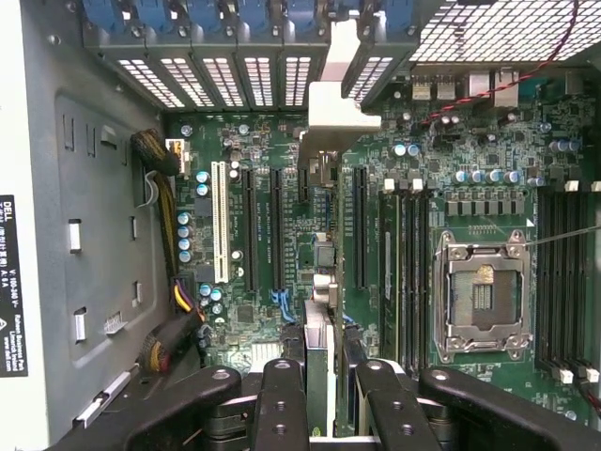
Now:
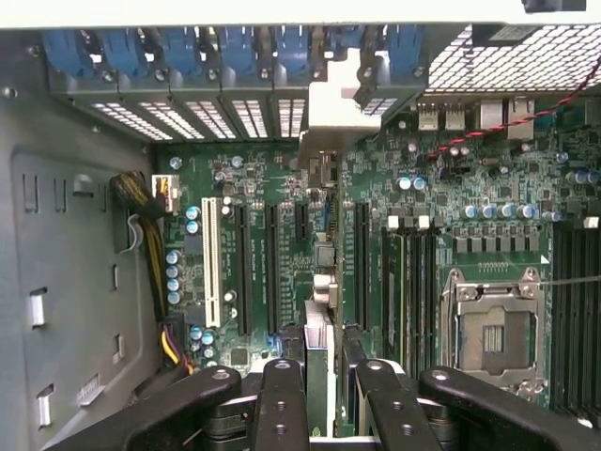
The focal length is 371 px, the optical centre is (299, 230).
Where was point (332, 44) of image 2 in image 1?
[335, 5]
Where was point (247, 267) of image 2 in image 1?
[253, 228]
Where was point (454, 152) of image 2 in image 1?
[446, 121]
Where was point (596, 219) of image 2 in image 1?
[576, 183]
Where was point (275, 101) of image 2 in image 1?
[284, 59]
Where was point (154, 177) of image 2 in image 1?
[168, 141]
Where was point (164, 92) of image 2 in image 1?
[186, 47]
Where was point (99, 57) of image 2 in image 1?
[128, 15]
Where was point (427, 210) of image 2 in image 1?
[421, 176]
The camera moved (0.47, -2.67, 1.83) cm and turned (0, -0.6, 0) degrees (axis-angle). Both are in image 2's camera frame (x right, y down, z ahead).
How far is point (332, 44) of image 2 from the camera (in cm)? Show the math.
In image 1: (335, 5)
Lens distortion: small
Corrected for the turn = (335, 5) rotated by (0, 0.6, 0) degrees = (339, 5)
Shift in y = 5 − 44 = -39 px
Pixels from centre = 5 − 230 = -225 px
Depth = (focal length × move down − pixels from centre × move ahead) / shift = (371 × (-2.67) − (-225) × 1.83) / (-39) = (-990.57 − (-411.75)) / (-39) = -578.82 / (-39) = 14.8 cm
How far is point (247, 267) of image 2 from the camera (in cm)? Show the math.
In image 1: (253, 228)
Lens distortion: small
Corrected for the turn = (253, 228) rotated by (0, 0.6, 0) degrees = (257, 228)
Shift in y = 228 − 267 = -39 px
Pixels from centre = 228 − 230 = -2 px
Depth = (focal length × move down − pixels from centre × move ahead) / shift = (371 × (-2.67) − (-2) × 1.83) / (-39) = (-990.57 − (-3.66)) / (-39) = -986.91 / (-39) = 25.3 cm
